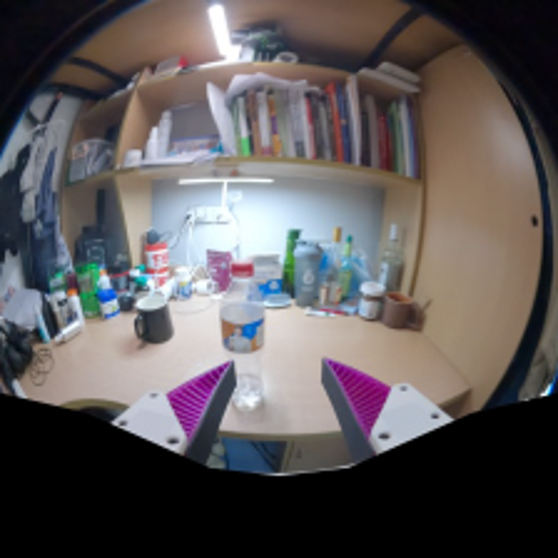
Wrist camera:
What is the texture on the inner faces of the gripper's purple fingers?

They are covered in a row of parallel ridges.

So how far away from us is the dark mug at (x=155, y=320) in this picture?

roughly 0.465 m

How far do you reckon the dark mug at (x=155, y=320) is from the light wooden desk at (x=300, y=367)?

roughly 0.363 m

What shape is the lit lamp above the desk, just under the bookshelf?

A long, thin bar

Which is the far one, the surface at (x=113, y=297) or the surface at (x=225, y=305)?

the surface at (x=113, y=297)

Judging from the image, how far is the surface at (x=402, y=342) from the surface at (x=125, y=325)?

roughly 0.829 m

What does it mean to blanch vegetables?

Boil briefly, then cool in ice water

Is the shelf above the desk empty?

No, it holds a long row of books.

